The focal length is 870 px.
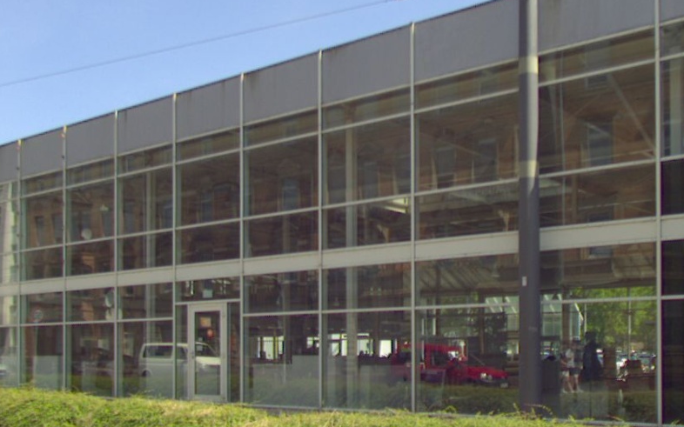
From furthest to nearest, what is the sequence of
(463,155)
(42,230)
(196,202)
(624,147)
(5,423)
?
(42,230)
(196,202)
(463,155)
(624,147)
(5,423)

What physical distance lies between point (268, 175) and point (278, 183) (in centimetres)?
73

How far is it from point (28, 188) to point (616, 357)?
1066 inches

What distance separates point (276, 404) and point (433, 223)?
49.1 ft

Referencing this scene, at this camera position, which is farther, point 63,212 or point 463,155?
point 63,212

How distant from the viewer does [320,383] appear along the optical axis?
17645mm

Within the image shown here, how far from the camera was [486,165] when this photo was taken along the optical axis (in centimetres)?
2420

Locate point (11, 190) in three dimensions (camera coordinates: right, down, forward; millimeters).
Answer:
(-9885, -640, 26036)

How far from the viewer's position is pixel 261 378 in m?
18.7

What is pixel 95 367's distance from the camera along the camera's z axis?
25.2m

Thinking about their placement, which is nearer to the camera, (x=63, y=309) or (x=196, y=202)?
(x=63, y=309)

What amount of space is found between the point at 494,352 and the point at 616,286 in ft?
36.2

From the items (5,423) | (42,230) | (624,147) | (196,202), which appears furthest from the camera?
(42,230)

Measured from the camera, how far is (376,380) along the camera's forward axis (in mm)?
17421

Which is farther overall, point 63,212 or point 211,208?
point 211,208

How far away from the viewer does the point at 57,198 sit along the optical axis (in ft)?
89.0

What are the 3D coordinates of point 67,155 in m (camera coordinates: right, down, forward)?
(-7.11, -1.45, 22.68)

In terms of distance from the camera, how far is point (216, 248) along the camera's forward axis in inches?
1406

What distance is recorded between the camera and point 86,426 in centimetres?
1308

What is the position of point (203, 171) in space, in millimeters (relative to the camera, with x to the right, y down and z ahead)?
(-3751, -1053, 23629)

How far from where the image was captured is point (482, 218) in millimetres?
30908

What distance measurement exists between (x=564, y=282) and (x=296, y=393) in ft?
84.4

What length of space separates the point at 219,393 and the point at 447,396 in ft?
17.4
